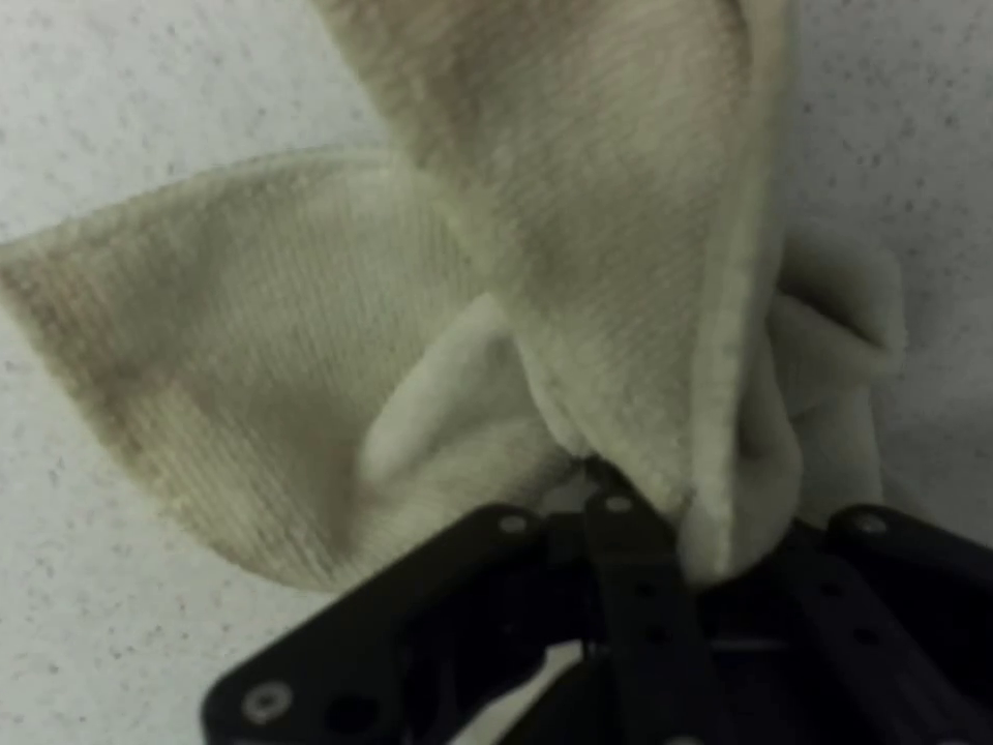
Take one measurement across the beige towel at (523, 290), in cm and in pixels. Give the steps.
Physical size ~ 18.1 cm
Opposite edges: (3, 300), (896, 283)
Size in the image = sqrt((896 - 3)**2 + (300 - 283)**2) = 893 px
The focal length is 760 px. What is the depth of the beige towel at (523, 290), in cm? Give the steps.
Distance = focal length * physical size / size in the image = 760 * 18.1 / 893 = 15.4 cm
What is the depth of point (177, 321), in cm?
15.9
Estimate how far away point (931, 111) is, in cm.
15.3
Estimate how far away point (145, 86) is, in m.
0.144
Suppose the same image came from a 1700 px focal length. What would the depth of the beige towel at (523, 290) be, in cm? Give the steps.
Distance = focal length * physical size / size in the image = 1700 * 18.1 / 893 = 34.5 cm
